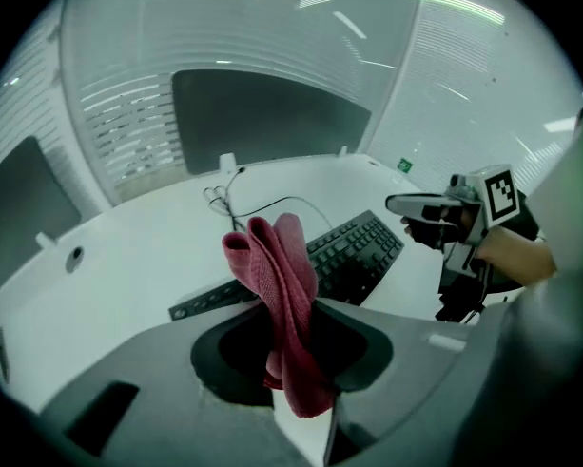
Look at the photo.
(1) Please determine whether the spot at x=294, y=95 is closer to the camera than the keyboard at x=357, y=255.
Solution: No.
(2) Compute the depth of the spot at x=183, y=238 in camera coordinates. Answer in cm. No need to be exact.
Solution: 22 centimetres.
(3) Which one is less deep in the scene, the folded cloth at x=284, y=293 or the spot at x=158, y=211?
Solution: The folded cloth at x=284, y=293.
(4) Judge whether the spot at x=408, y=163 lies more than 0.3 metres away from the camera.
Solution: Yes.
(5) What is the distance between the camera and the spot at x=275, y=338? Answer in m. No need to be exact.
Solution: 0.09 metres.
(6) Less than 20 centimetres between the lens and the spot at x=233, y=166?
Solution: No.
